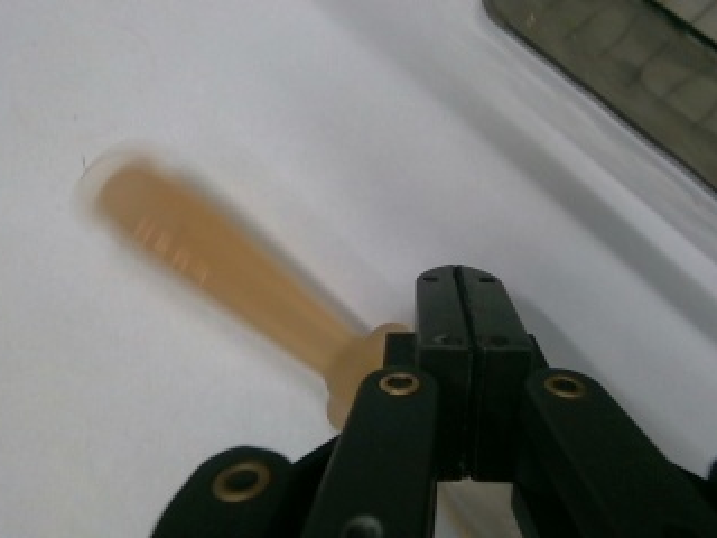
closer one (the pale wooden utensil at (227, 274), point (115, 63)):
the pale wooden utensil at (227, 274)
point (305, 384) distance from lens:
4.4 inches
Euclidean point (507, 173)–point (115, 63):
4.4 inches
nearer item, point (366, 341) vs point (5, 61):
point (366, 341)
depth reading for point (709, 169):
4.3 inches
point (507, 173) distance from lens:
4.8 inches
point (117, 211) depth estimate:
5.0 inches
